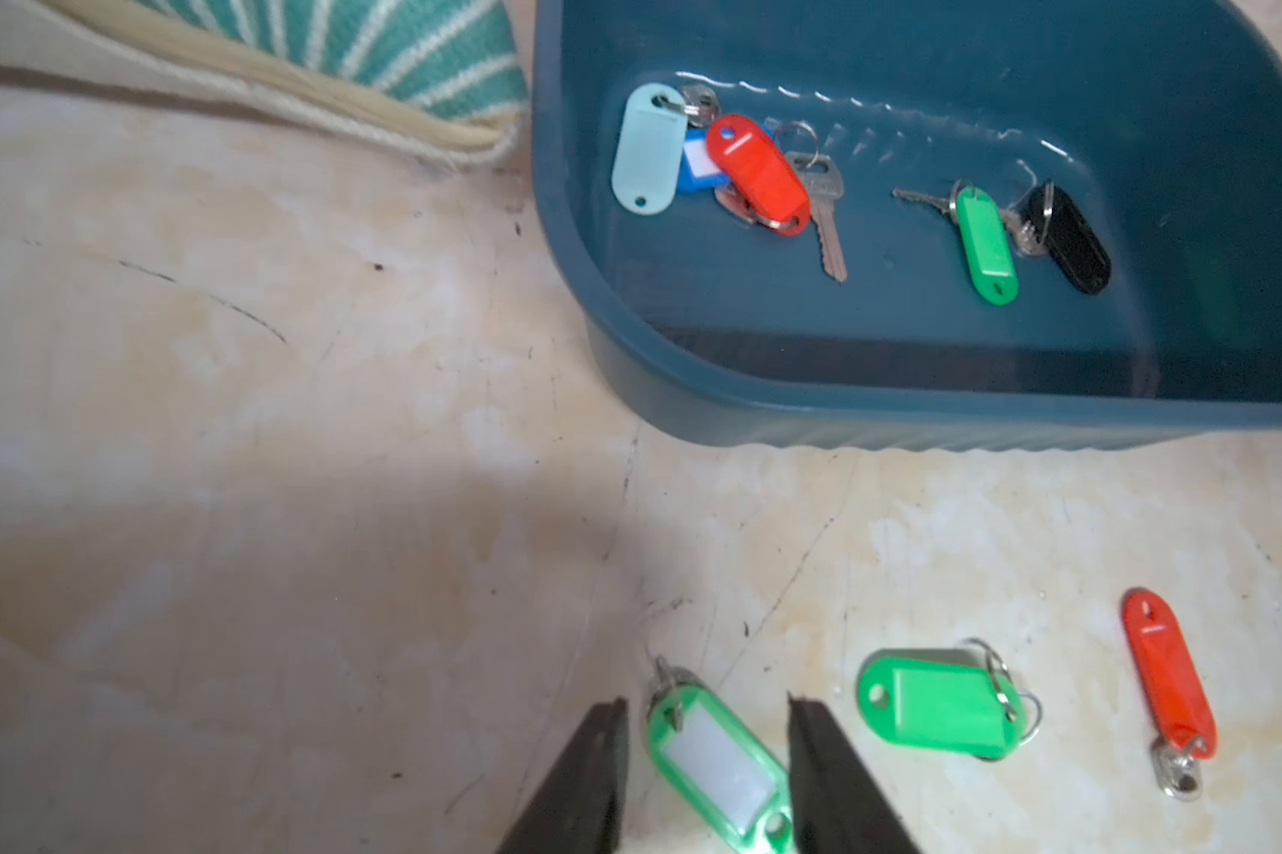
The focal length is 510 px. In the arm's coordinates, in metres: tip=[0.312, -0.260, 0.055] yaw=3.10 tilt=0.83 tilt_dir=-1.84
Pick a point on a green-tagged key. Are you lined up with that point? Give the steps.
Green-tagged key: pixel (718, 765)
Where the gripper would land if lowered straight down: (665, 699)
Gap right in the image: about 0.014 m
Gap up in the image: about -0.015 m
Image right, in the arm's axes = (cos(yaw), sin(yaw)) = (cos(3.10), sin(3.10)) = (-0.999, 0.042)
Image up, in the arm's axes = (-sin(yaw), cos(yaw)) = (-0.042, -0.999)
Move = gap right * image right + gap up * image up = 0.014 * (-0.999, 0.042) + (-0.015) * (-0.042, -0.999) = (-0.013, 0.016) m
Goal = tip + move = (0.312, -0.260) + (-0.013, 0.016) = (0.299, -0.244) m
Length of the move = sqrt((-0.013)^2 + 0.016^2) = 0.021 m
Lined up (within 0.02 m)? 0.021 >= 0.02, so no
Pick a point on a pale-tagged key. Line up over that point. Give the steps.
Pale-tagged key: pixel (823, 182)
Where the gripper would land if lowered straight down: (665, 699)
Gap right in the image: about 0.056 m
Gap up in the image: about 0.170 m
Image right, in the arm's axes = (cos(yaw), sin(yaw)) = (cos(3.10), sin(3.10)) = (-0.999, 0.042)
Image up, in the arm's axes = (-sin(yaw), cos(yaw)) = (-0.042, -0.999)
Move = gap right * image right + gap up * image up = 0.056 * (-0.999, 0.042) + 0.170 * (-0.042, -0.999) = (-0.063, -0.167) m
Goal = tip + move = (0.312, -0.260) + (-0.063, -0.167) = (0.249, -0.427) m
Length of the move = sqrt((-0.063)^2 + (-0.167)^2) = 0.178 m
Lined up before the move (within 0.02 m)? 0.178 >= 0.02, so no
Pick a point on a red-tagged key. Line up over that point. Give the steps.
Red-tagged key: pixel (743, 151)
Where the gripper would land if lowered straight down: (665, 699)
Gap right in the image: about 0.022 m
Gap up in the image: about 0.170 m
Image right, in the arm's axes = (cos(yaw), sin(yaw)) = (cos(3.10), sin(3.10)) = (-0.999, 0.042)
Image up, in the arm's axes = (-sin(yaw), cos(yaw)) = (-0.042, -0.999)
Move = gap right * image right + gap up * image up = 0.022 * (-0.999, 0.042) + 0.170 * (-0.042, -0.999) = (-0.029, -0.169) m
Goal = tip + move = (0.312, -0.260) + (-0.029, -0.169) = (0.283, -0.429) m
Length of the move = sqrt((-0.029)^2 + (-0.169)^2) = 0.171 m
Lined up before the move (within 0.02 m)? 0.171 >= 0.02, so no
